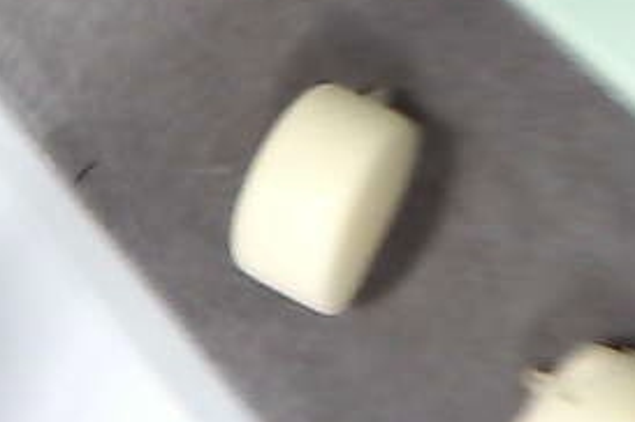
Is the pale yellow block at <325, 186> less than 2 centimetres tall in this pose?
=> Nope.
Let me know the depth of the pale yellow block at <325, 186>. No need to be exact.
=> About 29 centimetres.
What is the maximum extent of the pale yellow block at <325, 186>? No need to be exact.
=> About 6 centimetres.
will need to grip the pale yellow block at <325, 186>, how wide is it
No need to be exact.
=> About 4 centimetres.
